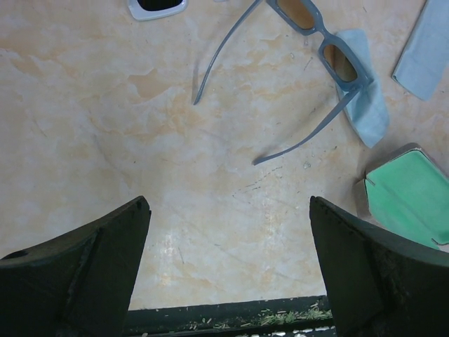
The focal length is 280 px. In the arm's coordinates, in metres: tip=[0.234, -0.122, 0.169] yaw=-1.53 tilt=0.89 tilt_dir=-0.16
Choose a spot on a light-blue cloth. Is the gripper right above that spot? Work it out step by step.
Light-blue cloth: at (367, 111)
Spot straight below the gripper: (199, 186)
Offset right in the picture ≈ 0.198 m
Offset up in the picture ≈ 0.085 m
Picture right, in the arm's axes = (cos(yaw), sin(yaw)) = (cos(-1.53), sin(-1.53)) = (0.041, -0.999)
Picture up, in the arm's axes = (-sin(yaw), cos(yaw)) = (0.999, 0.041)
Move = offset right * picture right + offset up * picture up = 0.198 * (0.041, -0.999) + 0.085 * (0.999, 0.041) = (0.093, -0.194) m
New position = tip + move = (0.234, -0.122) + (0.093, -0.194) = (0.327, -0.316) m
Distance to move = sqrt(0.093^2 + (-0.194)^2) = 0.215 m
Lined up (within 0.02 m)? 0.215 >= 0.02, so no
